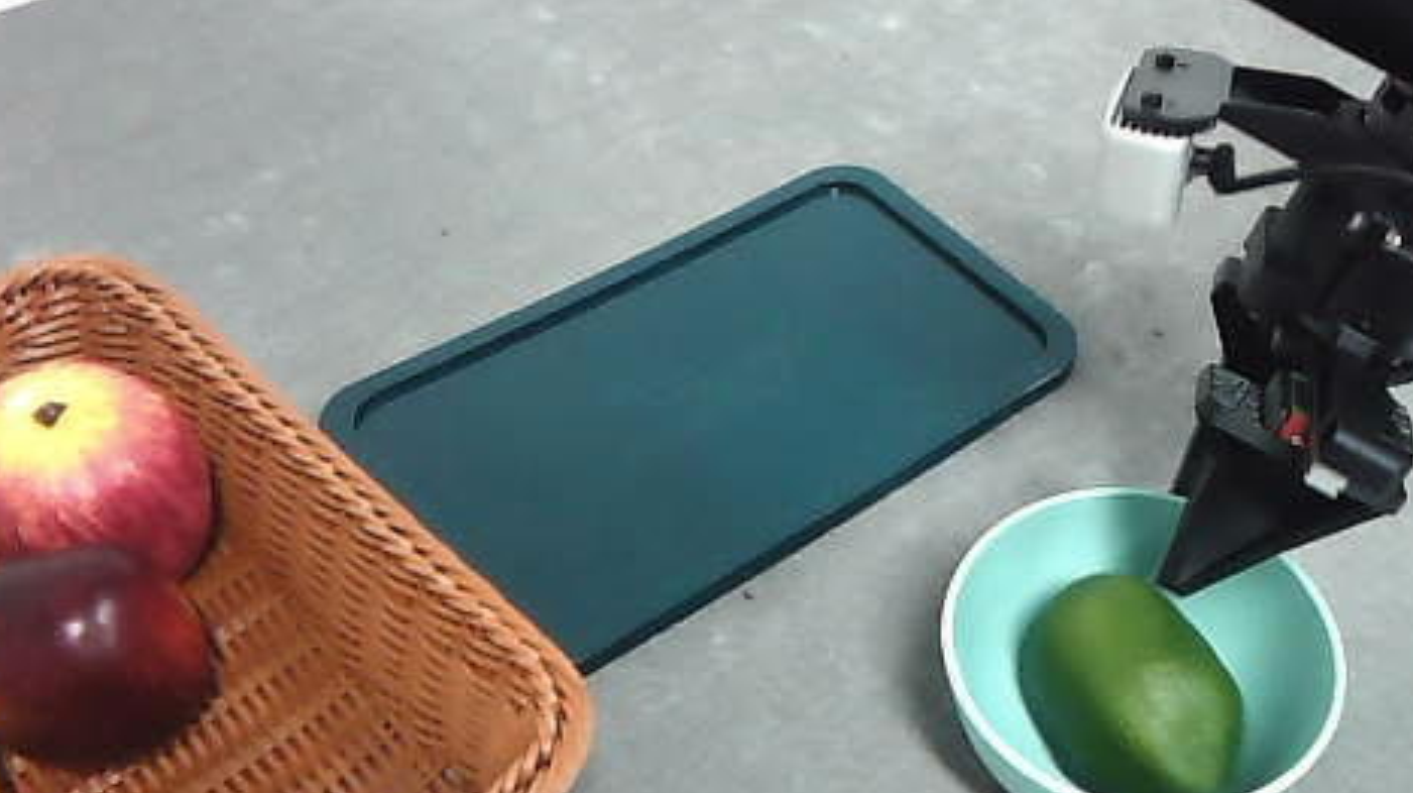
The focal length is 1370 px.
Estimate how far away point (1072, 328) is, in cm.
55.8
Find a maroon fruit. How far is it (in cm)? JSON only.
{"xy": [80, 658], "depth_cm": 38.1}
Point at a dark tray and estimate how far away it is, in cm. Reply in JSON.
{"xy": [694, 398], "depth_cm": 53.0}
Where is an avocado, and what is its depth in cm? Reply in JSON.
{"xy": [1136, 691], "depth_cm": 41.3}
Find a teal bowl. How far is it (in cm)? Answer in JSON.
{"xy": [972, 658], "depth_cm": 43.4}
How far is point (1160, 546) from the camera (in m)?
0.45
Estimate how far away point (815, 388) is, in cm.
53.6
